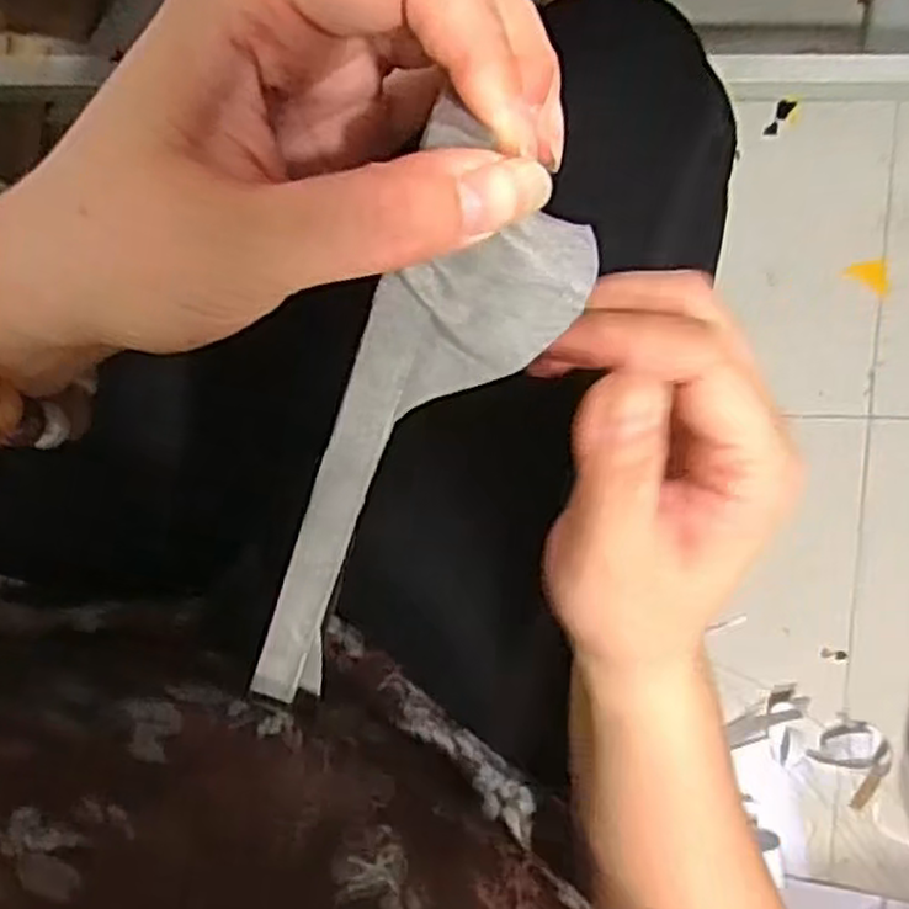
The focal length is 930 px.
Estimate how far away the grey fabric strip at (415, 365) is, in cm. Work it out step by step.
Edges: (474, 116), (289, 704)
True span ~ 16.5 cm
Apparent span = sqrt((474 - 289)**2 + (704 - 116)**2) = 616 px
Distance = focal length * true span / apparent span = 930 * 16.5 / 616 = 24.9 cm
